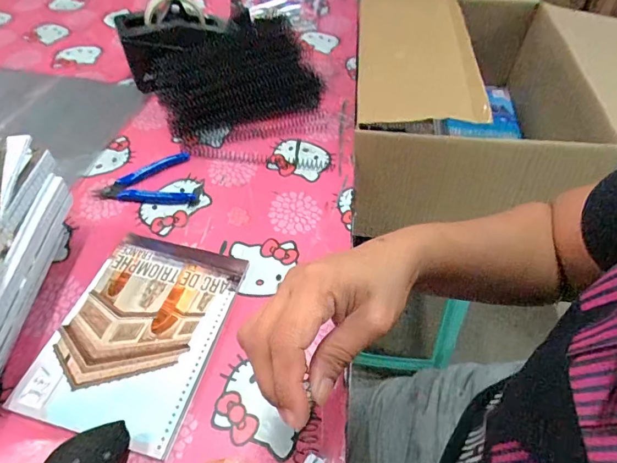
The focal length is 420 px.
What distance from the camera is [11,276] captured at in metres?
0.34

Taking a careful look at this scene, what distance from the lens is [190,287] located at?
43.0cm

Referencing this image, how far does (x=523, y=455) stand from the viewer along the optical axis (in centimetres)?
23.7

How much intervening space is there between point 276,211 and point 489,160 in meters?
0.28

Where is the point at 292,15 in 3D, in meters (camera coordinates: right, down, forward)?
(-0.031, -0.419, 0.809)

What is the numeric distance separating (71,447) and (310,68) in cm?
57.0

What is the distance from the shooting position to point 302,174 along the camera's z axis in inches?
21.54

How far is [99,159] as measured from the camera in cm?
56.0

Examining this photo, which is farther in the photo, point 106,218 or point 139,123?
point 139,123

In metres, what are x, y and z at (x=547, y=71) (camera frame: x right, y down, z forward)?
(0.537, -0.359, 0.936)

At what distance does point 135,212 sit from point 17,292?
0.17 metres

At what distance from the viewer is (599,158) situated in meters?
0.51

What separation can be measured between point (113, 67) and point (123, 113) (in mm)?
139

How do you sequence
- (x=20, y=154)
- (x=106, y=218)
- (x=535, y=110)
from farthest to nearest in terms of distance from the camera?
(x=535, y=110), (x=106, y=218), (x=20, y=154)

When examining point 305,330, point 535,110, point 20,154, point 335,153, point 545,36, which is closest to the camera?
point 305,330

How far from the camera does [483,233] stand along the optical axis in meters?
0.32

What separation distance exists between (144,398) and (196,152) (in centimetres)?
32.8

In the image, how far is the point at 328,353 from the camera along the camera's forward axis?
0.23m

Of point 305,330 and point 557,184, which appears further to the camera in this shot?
point 557,184

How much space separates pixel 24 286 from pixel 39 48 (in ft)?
2.01

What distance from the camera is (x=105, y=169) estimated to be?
552 millimetres

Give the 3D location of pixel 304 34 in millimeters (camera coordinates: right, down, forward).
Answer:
(-7, -370, 785)

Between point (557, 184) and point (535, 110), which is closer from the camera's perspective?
point (557, 184)
